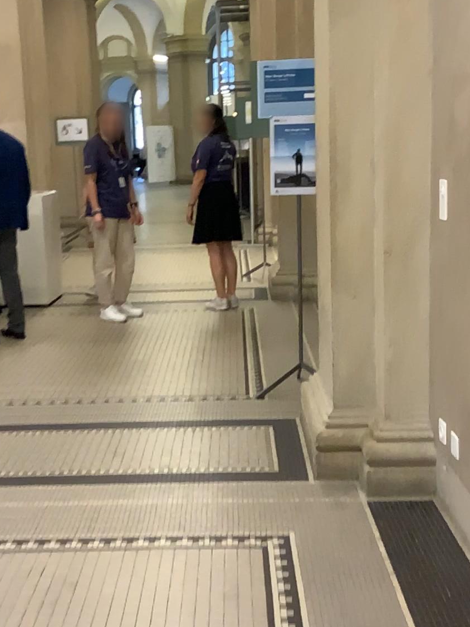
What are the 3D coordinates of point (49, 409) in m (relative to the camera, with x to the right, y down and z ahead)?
(-0.97, 0.50, 4.65)

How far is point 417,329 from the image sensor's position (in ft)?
11.7

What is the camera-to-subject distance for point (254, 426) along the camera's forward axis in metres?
4.28

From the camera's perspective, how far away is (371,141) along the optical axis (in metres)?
3.49

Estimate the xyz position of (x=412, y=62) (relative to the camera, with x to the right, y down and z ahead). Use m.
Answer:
(0.64, -0.91, 3.26)

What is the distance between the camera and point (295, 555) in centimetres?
309

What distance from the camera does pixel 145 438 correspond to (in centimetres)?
419

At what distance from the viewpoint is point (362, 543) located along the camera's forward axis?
318cm

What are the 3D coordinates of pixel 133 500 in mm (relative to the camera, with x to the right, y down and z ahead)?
(-408, 748, 3583)

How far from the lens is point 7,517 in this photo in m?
3.42

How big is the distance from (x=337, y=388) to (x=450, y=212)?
104 cm

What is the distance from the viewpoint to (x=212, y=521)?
11.1 ft

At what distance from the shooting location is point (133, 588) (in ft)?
9.47
